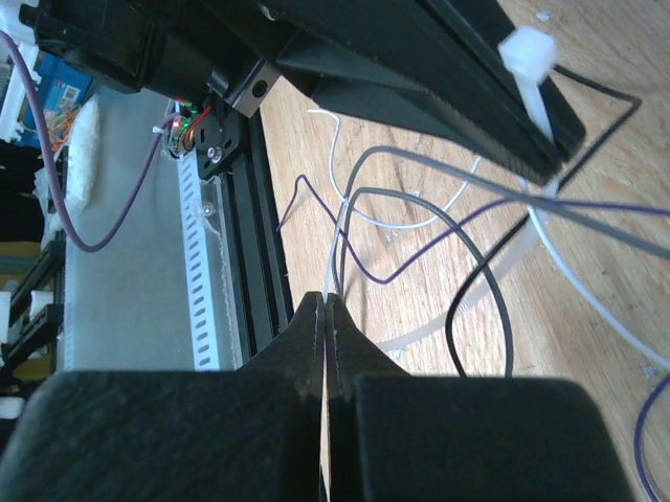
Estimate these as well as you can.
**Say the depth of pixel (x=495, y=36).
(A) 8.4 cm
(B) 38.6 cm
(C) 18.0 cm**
(A) 8.4 cm

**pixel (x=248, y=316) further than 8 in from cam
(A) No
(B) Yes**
(B) Yes

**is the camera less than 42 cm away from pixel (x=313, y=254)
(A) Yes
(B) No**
(A) Yes

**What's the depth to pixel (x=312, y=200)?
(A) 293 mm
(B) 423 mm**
(A) 293 mm

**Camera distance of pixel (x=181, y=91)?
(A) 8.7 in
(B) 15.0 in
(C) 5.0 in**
(B) 15.0 in

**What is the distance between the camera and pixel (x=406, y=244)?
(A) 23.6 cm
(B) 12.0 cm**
(A) 23.6 cm

